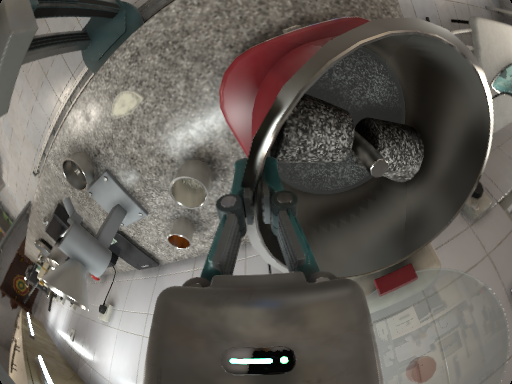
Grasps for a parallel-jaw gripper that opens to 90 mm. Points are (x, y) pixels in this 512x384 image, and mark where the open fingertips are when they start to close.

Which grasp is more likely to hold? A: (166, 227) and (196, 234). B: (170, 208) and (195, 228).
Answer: A

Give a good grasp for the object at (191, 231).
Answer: [[166, 227], [196, 238]]

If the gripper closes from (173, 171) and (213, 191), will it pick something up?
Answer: Yes

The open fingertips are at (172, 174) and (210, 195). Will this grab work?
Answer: Yes

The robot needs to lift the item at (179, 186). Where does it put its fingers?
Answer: [[171, 175], [213, 192]]

